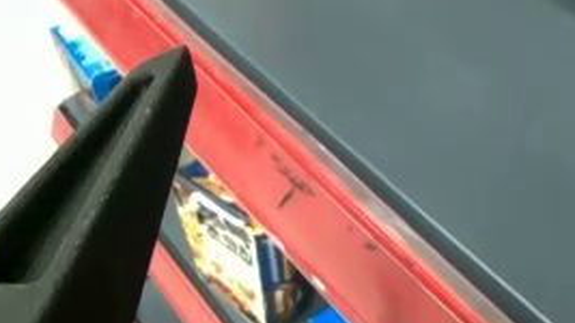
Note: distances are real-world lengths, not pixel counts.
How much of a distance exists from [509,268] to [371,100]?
0.093 metres

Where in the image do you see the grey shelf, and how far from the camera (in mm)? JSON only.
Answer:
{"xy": [552, 117], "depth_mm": 261}

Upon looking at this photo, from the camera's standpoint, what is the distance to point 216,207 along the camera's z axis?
556 mm

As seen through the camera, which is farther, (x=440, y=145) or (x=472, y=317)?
(x=440, y=145)

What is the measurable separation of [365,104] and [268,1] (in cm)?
8.1

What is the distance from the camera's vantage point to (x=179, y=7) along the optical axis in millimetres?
335

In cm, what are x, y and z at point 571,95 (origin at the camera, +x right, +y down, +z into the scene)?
(11.4, -2.6, 26.5)

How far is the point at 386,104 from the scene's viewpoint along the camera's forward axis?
280 millimetres

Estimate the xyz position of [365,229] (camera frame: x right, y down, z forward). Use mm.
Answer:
(28, 23, 244)

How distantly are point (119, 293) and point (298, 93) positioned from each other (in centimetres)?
19.9

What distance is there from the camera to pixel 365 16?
1.037ft

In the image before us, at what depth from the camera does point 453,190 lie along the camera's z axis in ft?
0.810

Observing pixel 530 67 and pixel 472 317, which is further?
pixel 530 67

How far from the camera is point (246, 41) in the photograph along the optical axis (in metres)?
0.312

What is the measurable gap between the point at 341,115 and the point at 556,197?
9.1 centimetres

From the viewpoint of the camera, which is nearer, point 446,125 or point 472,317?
point 472,317

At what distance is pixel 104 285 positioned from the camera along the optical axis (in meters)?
0.093

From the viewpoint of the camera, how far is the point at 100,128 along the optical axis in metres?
0.103
